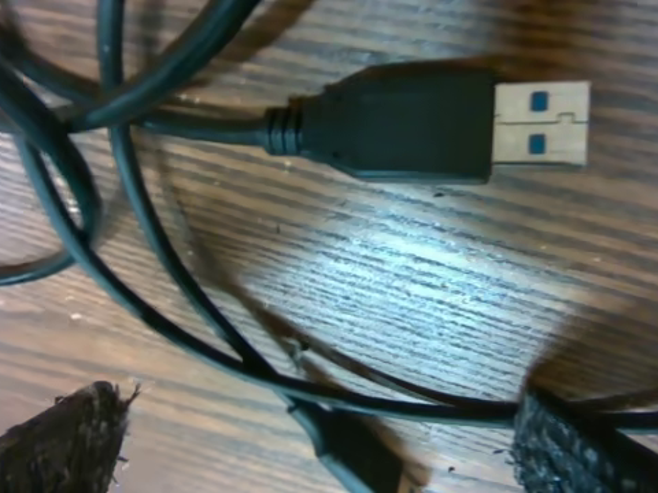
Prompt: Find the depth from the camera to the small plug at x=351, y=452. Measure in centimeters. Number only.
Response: 11.4

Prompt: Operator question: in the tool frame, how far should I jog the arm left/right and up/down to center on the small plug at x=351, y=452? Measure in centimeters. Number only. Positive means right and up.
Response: (0.7, -2.5)

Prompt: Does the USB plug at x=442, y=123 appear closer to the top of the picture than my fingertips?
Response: Yes

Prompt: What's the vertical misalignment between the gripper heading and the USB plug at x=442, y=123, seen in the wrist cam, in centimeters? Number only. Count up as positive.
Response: 6.0

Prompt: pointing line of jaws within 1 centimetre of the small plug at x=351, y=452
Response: No

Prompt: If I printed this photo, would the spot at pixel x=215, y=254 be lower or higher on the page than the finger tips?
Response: Higher

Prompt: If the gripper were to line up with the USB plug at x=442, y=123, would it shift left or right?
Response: right

